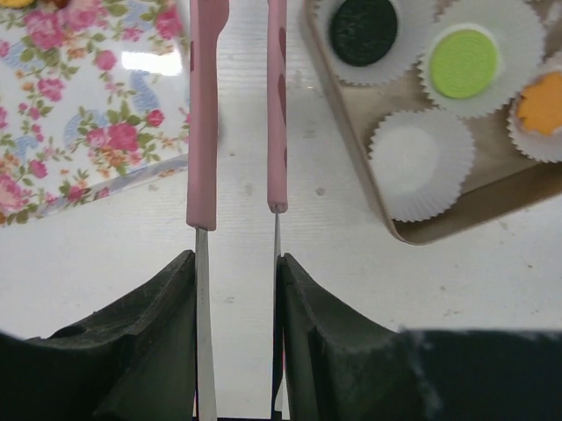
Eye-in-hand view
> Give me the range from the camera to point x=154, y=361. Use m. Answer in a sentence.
It's roughly 0.074 meters from the lens.
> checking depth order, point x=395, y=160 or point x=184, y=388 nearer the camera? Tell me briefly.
Point x=184, y=388, by the look of it.
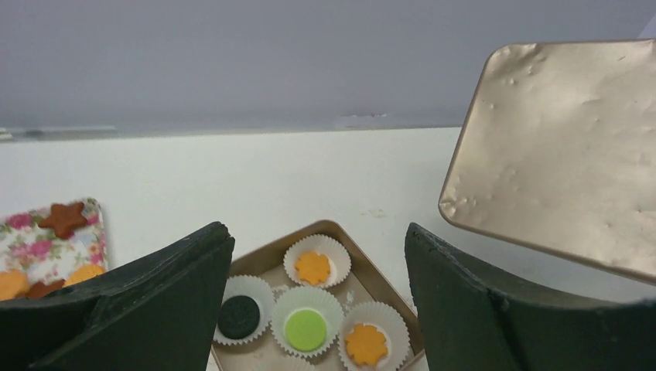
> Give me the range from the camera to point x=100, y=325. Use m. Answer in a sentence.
It's roughly 0.065 meters from the lens.
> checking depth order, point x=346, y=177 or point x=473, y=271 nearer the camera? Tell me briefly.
Point x=473, y=271, by the look of it.
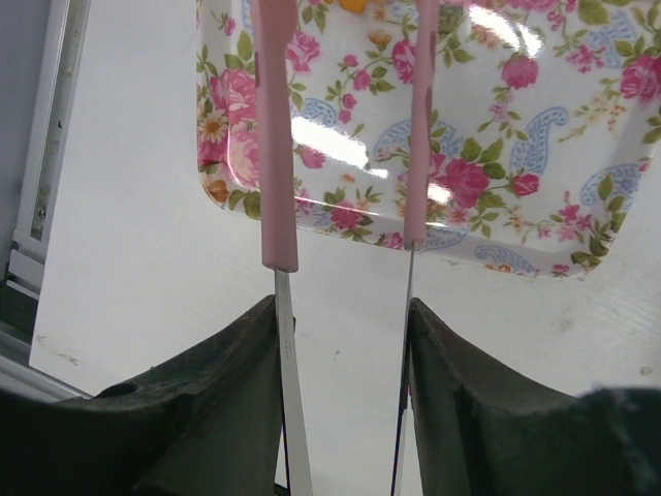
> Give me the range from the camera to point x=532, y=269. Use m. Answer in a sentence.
It's roughly 0.226 meters from the lens.
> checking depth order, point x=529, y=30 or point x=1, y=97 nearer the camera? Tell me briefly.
Point x=529, y=30, by the look of it.
